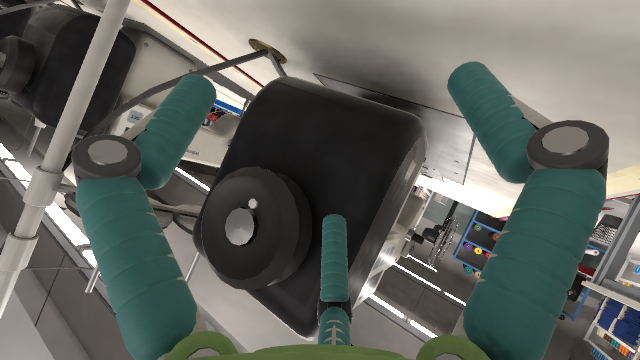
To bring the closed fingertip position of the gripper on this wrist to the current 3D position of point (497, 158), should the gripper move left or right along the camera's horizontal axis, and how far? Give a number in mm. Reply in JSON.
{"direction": "right", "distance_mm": 41}

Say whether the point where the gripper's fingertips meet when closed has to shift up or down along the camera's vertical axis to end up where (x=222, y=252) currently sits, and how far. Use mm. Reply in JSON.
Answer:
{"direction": "down", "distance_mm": 70}

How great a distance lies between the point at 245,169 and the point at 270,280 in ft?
0.265

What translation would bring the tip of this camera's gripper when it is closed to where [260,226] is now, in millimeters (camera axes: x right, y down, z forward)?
(-46, 49, 67)

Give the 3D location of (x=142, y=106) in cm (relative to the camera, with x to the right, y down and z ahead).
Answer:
(-36.1, -14.9, 57.8)

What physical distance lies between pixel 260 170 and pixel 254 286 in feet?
0.262

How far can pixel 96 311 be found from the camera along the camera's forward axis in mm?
2337

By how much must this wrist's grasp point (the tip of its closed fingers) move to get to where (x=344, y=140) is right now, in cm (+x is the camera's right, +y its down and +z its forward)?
(1.3, -1.2, 8.2)

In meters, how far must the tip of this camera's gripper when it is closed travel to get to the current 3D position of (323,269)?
0.064

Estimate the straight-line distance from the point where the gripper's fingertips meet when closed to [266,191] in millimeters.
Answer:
83

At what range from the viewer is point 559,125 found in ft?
0.212

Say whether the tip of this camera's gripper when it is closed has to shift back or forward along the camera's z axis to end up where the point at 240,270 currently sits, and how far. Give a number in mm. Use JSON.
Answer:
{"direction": "forward", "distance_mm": 68}

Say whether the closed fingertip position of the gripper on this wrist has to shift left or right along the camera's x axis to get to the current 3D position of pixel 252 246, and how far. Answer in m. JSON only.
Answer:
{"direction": "left", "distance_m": 0.052}

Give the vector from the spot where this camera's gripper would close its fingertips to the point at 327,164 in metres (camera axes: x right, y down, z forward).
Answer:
(0.001, 0.005, 0.084)

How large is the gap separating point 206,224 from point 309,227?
0.260ft

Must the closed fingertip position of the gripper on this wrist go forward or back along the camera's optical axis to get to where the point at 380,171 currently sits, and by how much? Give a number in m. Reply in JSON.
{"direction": "forward", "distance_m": 0.068}

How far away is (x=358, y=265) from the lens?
22.6 cm

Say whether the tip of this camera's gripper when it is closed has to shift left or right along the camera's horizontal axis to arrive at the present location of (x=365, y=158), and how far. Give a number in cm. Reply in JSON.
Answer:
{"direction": "right", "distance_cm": 2.7}

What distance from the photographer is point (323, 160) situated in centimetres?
21.4

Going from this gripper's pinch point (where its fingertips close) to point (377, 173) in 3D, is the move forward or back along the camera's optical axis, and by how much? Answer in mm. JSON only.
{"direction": "forward", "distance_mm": 68}
